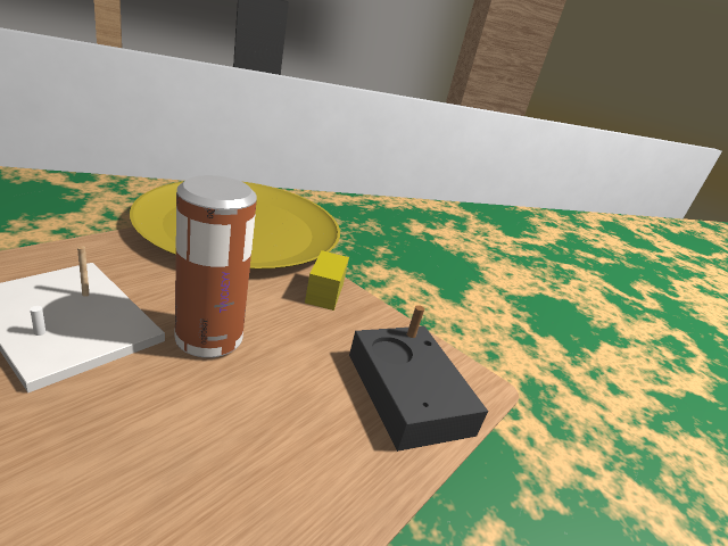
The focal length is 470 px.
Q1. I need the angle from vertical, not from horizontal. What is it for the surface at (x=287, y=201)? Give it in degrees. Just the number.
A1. 69

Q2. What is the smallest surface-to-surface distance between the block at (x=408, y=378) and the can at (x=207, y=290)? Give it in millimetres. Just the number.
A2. 91

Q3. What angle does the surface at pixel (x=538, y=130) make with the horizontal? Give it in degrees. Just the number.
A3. 90

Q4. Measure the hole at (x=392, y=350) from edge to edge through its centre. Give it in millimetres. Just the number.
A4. 34

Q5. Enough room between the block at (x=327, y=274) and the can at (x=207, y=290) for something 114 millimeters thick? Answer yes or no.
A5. no

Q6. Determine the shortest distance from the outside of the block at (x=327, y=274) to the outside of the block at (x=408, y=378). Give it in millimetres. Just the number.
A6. 66

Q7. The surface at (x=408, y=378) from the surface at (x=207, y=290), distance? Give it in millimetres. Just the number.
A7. 162

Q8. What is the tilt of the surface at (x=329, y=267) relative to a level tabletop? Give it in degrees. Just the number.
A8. 0

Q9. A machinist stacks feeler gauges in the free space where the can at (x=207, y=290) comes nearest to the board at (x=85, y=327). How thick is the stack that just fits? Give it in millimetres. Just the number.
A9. 7

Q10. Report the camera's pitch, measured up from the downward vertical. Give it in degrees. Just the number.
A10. 61

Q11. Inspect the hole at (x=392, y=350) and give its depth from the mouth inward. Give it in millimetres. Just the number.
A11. 5

